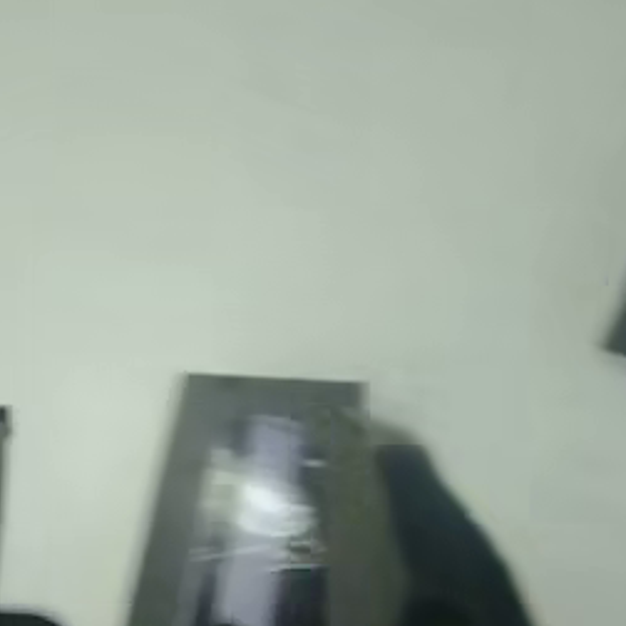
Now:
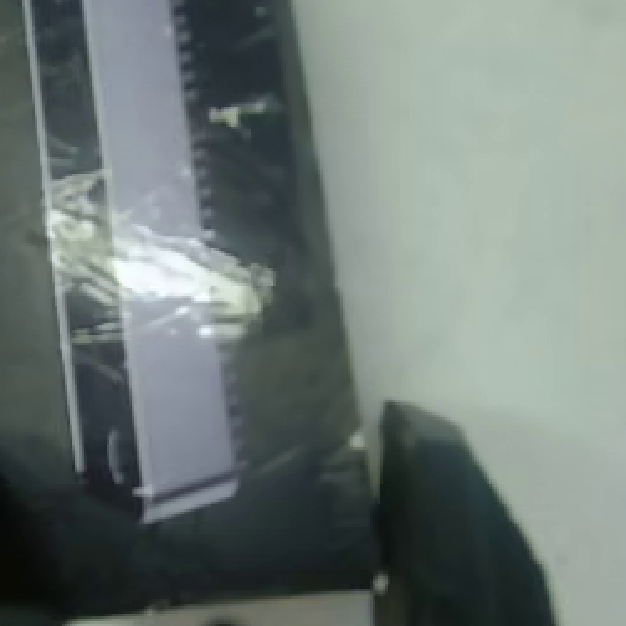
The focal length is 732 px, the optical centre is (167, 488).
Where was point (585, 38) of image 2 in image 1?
[579, 488]
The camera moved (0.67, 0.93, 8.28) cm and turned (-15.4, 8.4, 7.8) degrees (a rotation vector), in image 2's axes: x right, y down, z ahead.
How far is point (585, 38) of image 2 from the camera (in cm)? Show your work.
In image 1: (579, 488)
Lens distortion: small
Without the rotation = (579, 488) rotated by (15.4, -8.4, -7.8) degrees = (445, 245)
Shift in y = 245 - 38 = 207 px
Pixels from centre = 245 - 488 = -243 px
Depth = (focal length * move down - pixels from centre * move ahead) / shift = (732 * 0.93 - (-243) * 8.28) / 207 = (680.76 - (-2012.04)) / 207 = 2692.8 / 207 = 13.0 cm
